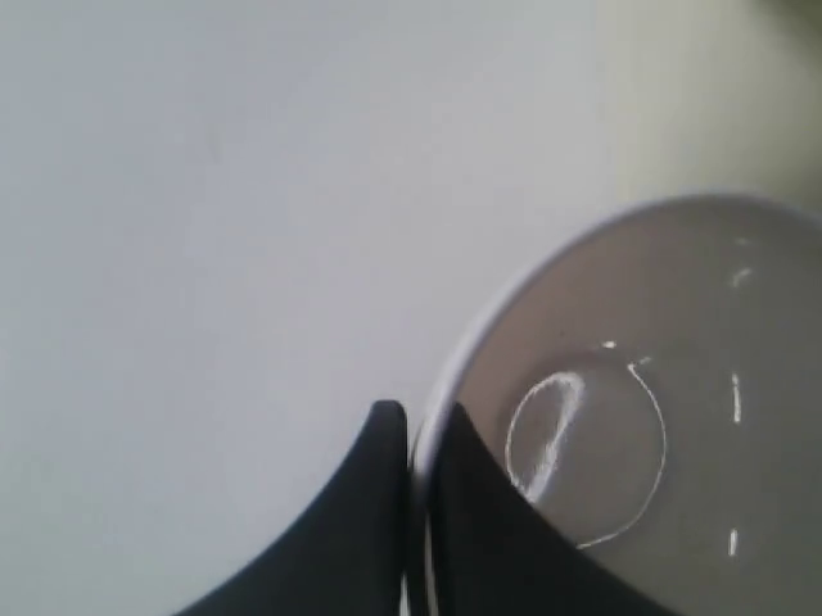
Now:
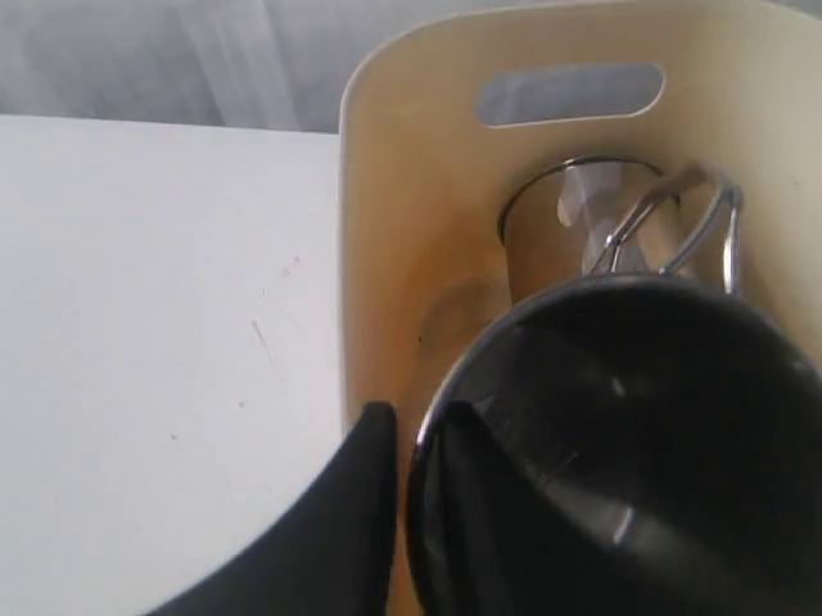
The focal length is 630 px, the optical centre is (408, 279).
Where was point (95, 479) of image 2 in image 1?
[329, 104]
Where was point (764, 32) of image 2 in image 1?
out of view
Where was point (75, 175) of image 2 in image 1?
out of view
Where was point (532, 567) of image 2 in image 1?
on the gripper
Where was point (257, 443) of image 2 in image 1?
[454, 84]
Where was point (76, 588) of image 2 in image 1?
[328, 172]
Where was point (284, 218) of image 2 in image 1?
out of view
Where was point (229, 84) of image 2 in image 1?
out of view
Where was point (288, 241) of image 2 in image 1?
out of view
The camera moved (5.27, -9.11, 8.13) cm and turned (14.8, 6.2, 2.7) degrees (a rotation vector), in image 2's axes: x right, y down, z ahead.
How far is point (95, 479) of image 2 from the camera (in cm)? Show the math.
In image 1: (329, 104)
Lens distortion: small
With the camera's turn undone = (329, 104) rotated by (-14.8, -6.2, -2.7) degrees = (258, 275)
Disparity in y = 275 - 479 = -204 px
Pixels from centre = 275 - 279 = -4 px
Depth = (focal length * move down - pixels from centre * move ahead) / disparity = (630 * (-9.11) - (-4) * 8.13) / (-204) = (-5739.3 - (-32.52)) / (-204) = -5706.78 / (-204) = 28.0 cm
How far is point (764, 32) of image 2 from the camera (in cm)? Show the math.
In image 1: out of view, so can't triangulate
Depth by eye: about 23.0 cm
